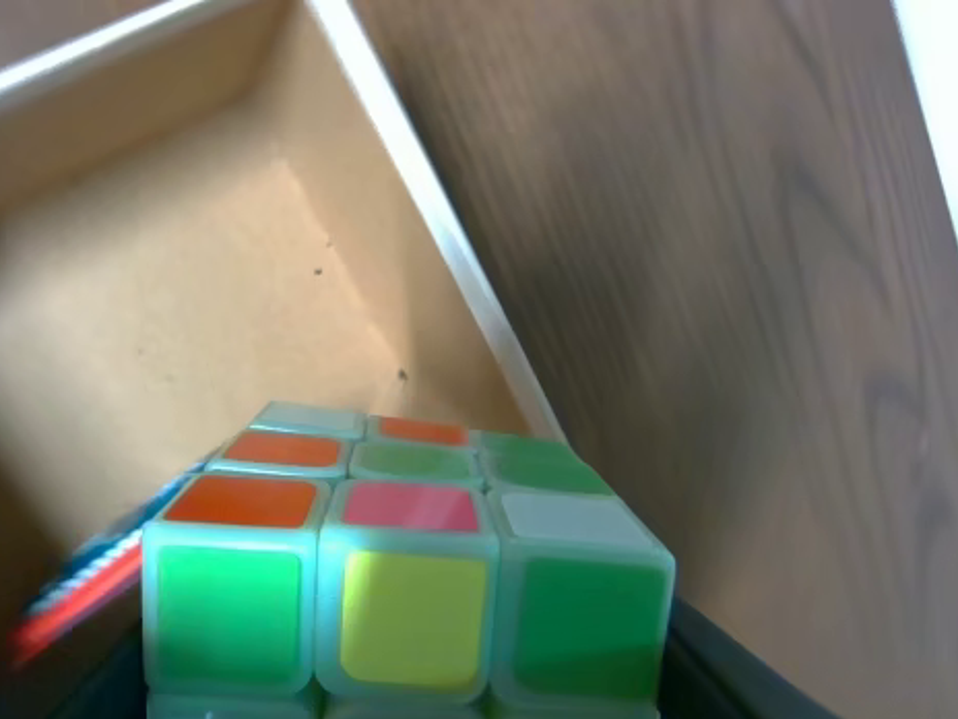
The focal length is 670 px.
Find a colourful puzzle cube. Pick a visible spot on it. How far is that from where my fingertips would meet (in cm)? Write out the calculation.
Where the fingertips would meet: pixel (395, 615), depth ≈ 9.5 cm
Colourful puzzle cube: pixel (409, 544), depth ≈ 6.7 cm
Forward = object depth − fingertip depth = 6.7 − 9.5 = -2.8 cm
Right of the fingertips ≈ 0.2 cm
Down from the fingertips ≈ -1.7 cm
Total distance = √(forward² + right² + down²) = √((-2.8)² + 0.2² + (-1.7)²) = 3.3 cm
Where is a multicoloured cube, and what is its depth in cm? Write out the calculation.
Pixel: (583, 558)
Edges: (498, 599), (669, 599)
Apparent span = 669 − 498 = 171 px
Real span ≈ 1.8 cm
Depth = focal length × real span ÷ apparent span = 670 × 1.8 ÷ 171 = 7.1 cm
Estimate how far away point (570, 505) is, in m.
0.081
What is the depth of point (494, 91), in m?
0.269
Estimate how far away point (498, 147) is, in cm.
27.2
